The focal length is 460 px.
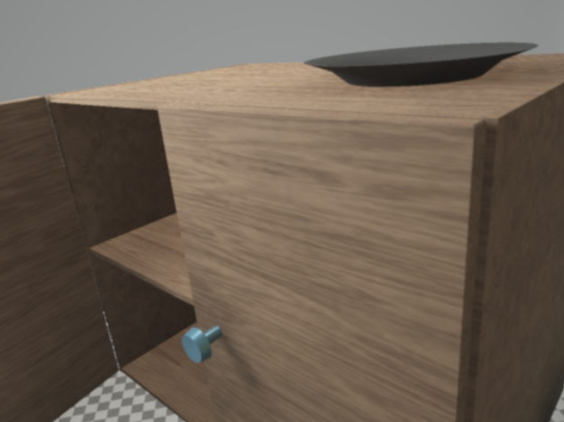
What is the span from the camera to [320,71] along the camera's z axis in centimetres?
47.1

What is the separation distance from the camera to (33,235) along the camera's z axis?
1.635ft

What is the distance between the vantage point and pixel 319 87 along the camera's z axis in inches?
13.74

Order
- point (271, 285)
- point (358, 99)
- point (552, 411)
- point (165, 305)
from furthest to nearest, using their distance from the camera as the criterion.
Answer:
point (165, 305)
point (552, 411)
point (271, 285)
point (358, 99)

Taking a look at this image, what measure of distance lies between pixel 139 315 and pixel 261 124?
44.6 cm

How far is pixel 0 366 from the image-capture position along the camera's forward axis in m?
0.486

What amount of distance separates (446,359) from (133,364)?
19.75 inches

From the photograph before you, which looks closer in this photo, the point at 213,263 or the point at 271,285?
the point at 271,285

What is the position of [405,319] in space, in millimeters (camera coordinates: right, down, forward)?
(65, 57, 245)

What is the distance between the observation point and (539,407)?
42.1cm

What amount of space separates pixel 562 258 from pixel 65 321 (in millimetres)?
519

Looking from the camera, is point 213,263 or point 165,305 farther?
point 165,305

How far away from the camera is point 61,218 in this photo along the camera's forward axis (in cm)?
52.4

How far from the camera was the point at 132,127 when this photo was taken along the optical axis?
1.865ft

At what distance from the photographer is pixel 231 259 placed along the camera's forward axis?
33.5 cm

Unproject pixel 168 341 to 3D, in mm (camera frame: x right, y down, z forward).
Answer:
(-164, 189, 668)

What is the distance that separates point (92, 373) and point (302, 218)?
17.76 inches

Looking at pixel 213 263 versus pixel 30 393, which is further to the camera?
pixel 30 393

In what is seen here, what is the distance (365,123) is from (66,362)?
0.498m

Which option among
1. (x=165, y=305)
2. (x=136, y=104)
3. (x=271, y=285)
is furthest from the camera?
(x=165, y=305)

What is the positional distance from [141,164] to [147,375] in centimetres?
27.5

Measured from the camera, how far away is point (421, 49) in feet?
1.353

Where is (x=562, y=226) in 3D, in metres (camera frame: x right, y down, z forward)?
(0.209, 0.011, 0.344)
